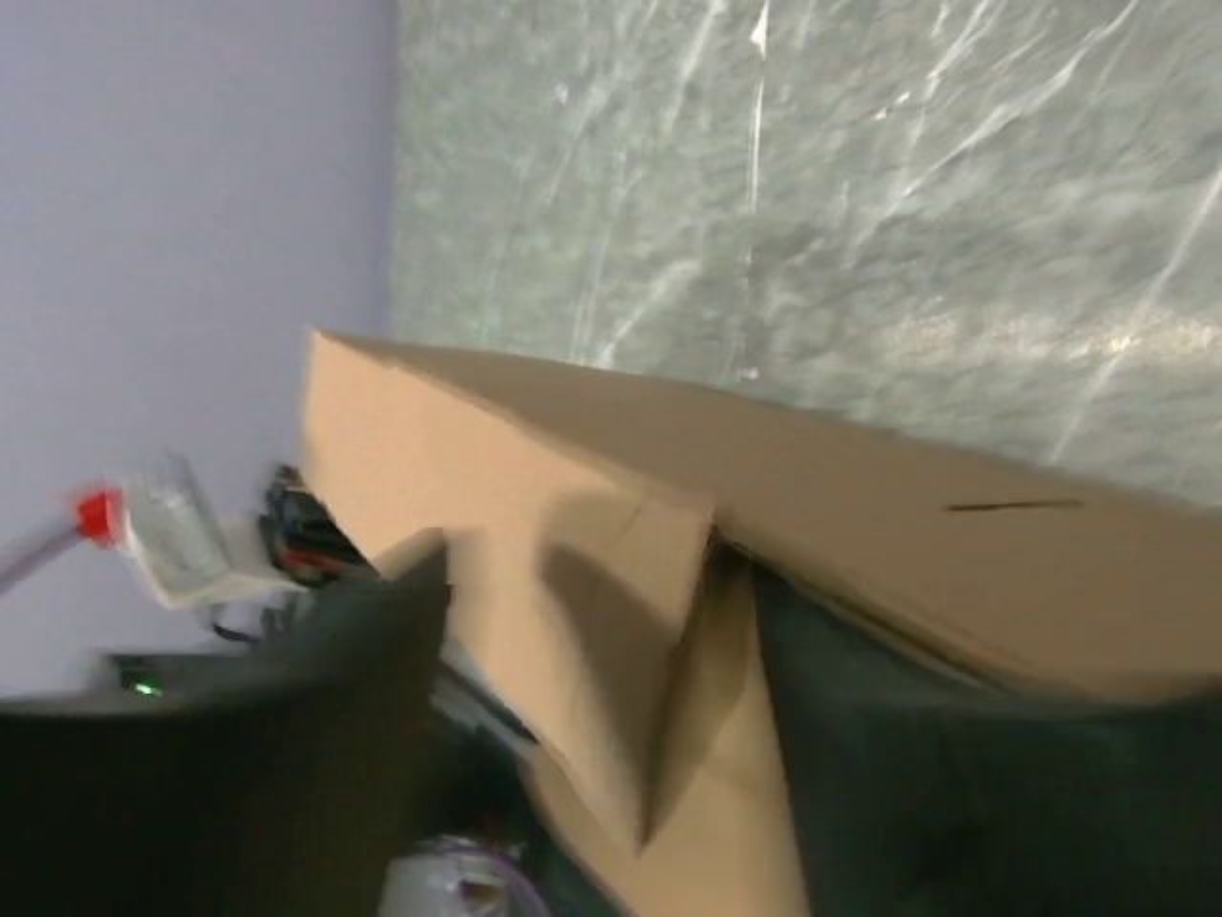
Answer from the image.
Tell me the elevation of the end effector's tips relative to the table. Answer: 0.177 metres
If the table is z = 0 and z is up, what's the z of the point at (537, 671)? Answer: 0.180 metres
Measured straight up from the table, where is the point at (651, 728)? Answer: 0.180 metres
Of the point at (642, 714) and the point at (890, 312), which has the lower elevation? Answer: the point at (890, 312)
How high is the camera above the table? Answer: 0.262 metres
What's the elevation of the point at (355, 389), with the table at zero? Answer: 0.181 metres
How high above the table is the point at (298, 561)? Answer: 0.185 metres
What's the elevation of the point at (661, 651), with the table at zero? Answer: 0.179 metres
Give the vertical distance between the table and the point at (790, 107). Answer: 0.000 metres
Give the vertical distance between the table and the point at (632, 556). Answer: 0.178 metres
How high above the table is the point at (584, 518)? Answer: 0.178 metres
